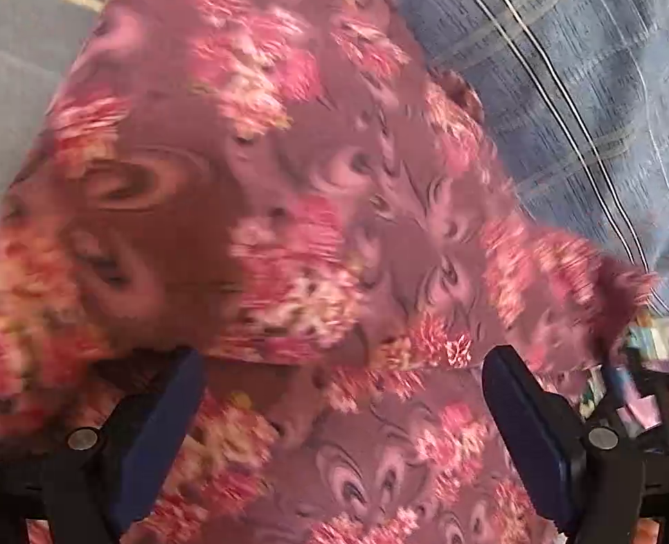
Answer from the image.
Query: Camera-to-pixel (343, 62) range?
Result: 171 mm.
Query: I'd like the distance from the camera to pixel (340, 355).
Result: 157 mm.
Query: Say whether pixel (555, 125) sits closer to the lens than pixel (464, 209) does. (yes/no)
Result: No.
Query: Estimate the distance between the camera and pixel (419, 502).
Result: 179 mm.
Query: How far does the camera sit from pixel (315, 8)?
Result: 170 mm.
Query: Quick one: depth of pixel (406, 470)?
Result: 177 mm.
